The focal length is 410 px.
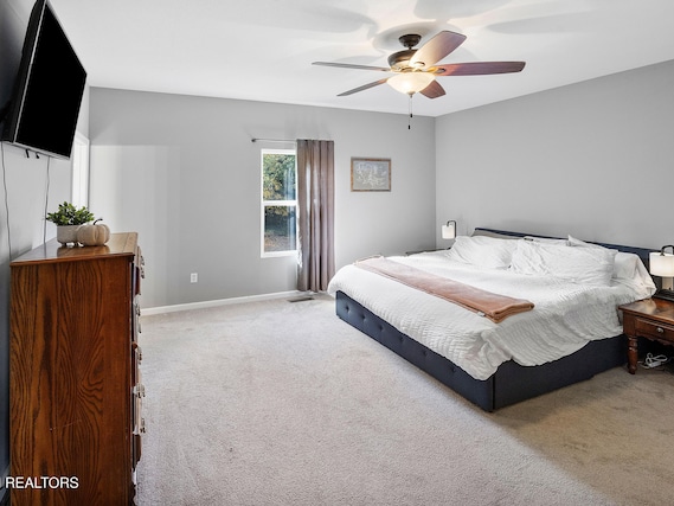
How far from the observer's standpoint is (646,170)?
11.6 ft

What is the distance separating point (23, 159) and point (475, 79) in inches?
147

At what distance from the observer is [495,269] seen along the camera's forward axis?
162 inches

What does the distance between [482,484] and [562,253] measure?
253cm

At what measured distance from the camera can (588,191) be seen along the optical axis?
4.04 meters

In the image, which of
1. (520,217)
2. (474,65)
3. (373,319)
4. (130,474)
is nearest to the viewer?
(130,474)

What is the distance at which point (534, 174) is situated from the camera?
4604 mm

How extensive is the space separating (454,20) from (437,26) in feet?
0.40

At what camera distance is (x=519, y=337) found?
103 inches

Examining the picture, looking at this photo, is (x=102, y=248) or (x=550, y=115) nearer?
(x=102, y=248)

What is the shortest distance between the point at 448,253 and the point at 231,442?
351 cm

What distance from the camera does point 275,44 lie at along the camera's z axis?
3098 millimetres

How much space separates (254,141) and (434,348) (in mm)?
3467

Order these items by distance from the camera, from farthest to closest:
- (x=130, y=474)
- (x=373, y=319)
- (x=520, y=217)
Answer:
(x=520, y=217) → (x=373, y=319) → (x=130, y=474)

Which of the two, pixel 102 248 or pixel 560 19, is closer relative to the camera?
pixel 102 248

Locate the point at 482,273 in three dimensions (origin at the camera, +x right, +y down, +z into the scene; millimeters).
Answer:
(1412, 195, 3897)

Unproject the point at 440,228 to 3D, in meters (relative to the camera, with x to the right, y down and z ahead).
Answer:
(1.58, -0.38, 6.20)

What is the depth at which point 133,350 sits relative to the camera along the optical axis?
1.83 meters

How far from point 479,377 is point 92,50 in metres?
3.72

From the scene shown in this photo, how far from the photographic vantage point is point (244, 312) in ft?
15.6

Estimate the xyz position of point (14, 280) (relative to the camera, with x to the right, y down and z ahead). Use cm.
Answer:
(-119, 10, 155)

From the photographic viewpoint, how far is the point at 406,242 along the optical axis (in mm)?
6089
